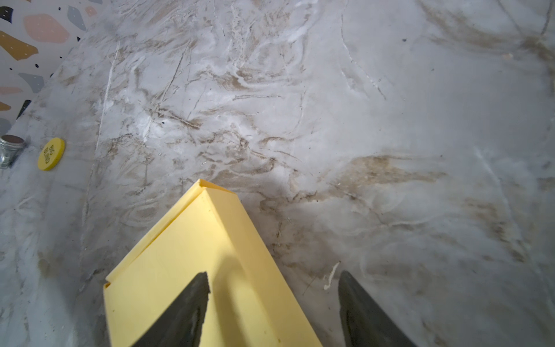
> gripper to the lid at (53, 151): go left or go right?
I'm going with left.
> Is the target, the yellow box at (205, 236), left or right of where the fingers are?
I'd say left.
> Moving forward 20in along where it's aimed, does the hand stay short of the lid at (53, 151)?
No
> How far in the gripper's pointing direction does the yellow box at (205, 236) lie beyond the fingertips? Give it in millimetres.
The yellow box at (205, 236) is 23mm ahead.
